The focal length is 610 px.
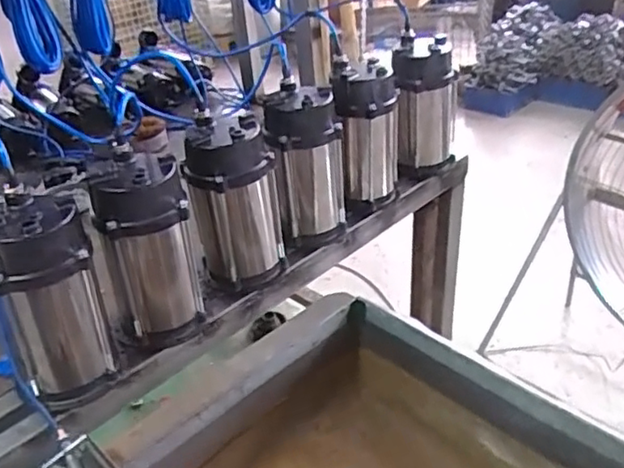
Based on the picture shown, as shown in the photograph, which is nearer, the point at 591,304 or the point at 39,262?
the point at 39,262

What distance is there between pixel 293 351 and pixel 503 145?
85.64 inches

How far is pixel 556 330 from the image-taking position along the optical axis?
6.278 ft

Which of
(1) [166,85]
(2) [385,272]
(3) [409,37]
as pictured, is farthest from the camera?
(2) [385,272]

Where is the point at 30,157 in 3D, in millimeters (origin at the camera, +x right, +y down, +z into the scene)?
(-674, -183, 1460)

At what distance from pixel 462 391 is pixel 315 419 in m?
0.216

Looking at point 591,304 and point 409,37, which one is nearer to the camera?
point 409,37

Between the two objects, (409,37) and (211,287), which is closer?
(211,287)

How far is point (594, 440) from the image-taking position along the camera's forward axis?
72.4 centimetres

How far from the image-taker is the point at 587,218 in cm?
145.2

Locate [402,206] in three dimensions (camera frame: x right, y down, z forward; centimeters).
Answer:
(17.2, -5.2, 116.8)

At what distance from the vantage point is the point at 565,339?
189.0cm

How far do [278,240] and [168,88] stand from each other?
832 mm

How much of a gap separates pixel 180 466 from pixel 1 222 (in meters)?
0.365

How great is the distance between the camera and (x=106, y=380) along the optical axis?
2.599 ft

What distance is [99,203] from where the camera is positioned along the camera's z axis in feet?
2.461

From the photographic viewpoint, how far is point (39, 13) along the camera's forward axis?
0.936 meters

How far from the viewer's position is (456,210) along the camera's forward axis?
1.342 meters

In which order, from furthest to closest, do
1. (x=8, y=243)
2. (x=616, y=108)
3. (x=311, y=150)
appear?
(x=616, y=108)
(x=311, y=150)
(x=8, y=243)

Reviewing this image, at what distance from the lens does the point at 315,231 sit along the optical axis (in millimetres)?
1022

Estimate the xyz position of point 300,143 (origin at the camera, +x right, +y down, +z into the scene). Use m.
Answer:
(-0.017, -0.138, 0.938)

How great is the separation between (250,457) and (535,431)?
1.243 ft

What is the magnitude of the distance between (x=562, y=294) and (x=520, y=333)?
0.670ft
